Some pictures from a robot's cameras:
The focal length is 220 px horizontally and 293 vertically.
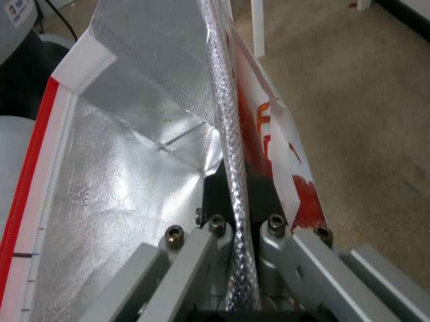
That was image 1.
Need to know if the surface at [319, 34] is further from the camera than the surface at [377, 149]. Yes.
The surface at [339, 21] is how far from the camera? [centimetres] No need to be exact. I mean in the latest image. 102
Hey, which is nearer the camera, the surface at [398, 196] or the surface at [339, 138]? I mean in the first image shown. surface at [398, 196]
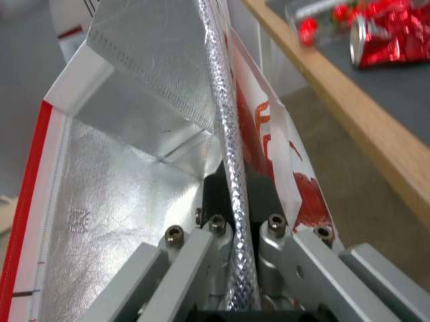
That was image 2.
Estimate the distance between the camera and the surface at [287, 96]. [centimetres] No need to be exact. 159
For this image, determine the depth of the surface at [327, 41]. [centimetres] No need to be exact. 40
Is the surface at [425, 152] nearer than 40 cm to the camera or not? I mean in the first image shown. No.
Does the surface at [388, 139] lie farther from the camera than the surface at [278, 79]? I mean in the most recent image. No.
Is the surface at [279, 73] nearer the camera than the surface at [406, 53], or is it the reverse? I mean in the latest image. surface at [406, 53]
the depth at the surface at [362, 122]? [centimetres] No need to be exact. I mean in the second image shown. 27
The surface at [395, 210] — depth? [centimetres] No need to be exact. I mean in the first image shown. 59
